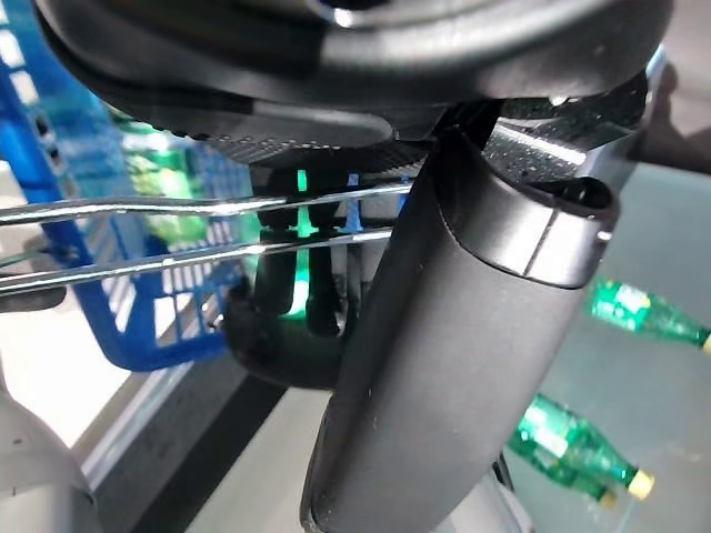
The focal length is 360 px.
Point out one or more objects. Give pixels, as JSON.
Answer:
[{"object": "wire handles", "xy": [133, 210]}]

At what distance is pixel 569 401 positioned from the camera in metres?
0.681

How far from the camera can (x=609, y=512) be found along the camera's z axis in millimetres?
585

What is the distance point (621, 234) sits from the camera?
30.24 inches
